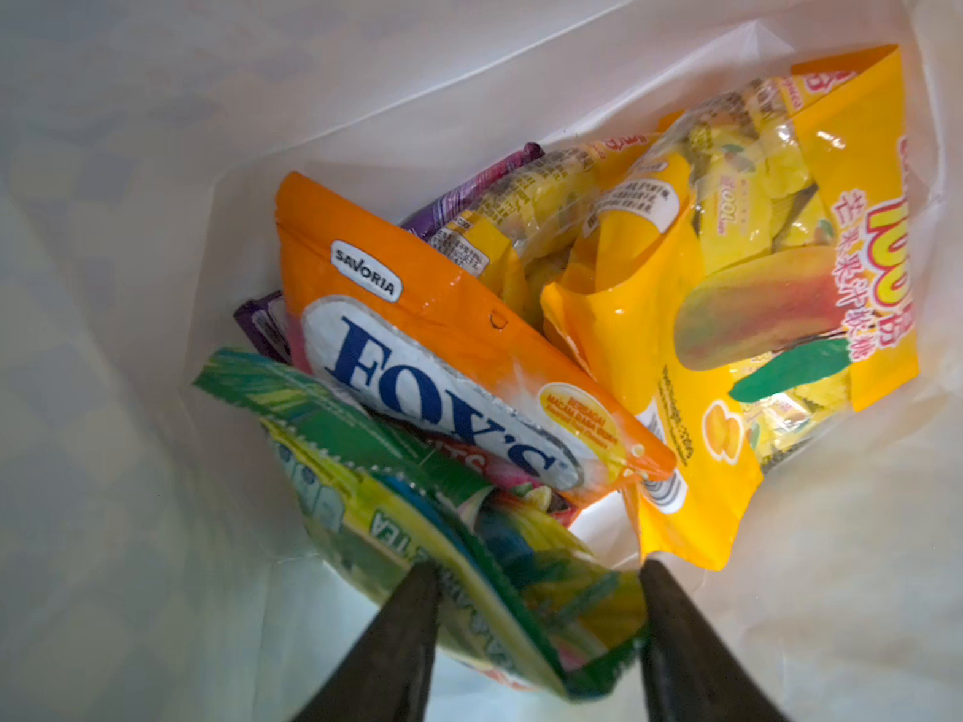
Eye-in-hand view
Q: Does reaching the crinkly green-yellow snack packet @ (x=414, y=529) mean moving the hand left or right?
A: Confirmed: left.
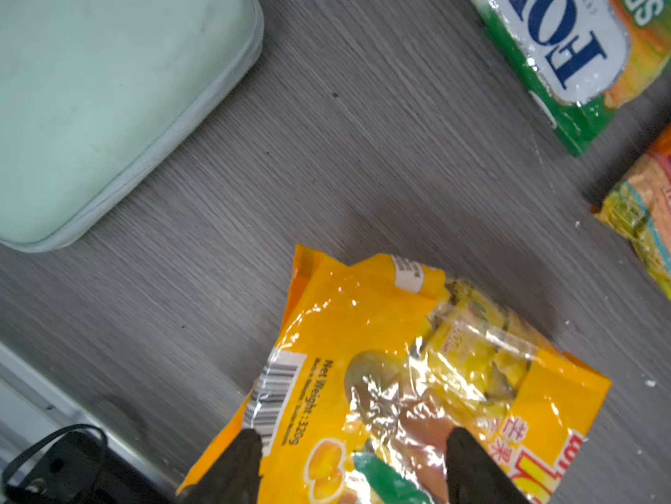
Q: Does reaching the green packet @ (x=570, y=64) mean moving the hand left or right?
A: Confirmed: right.
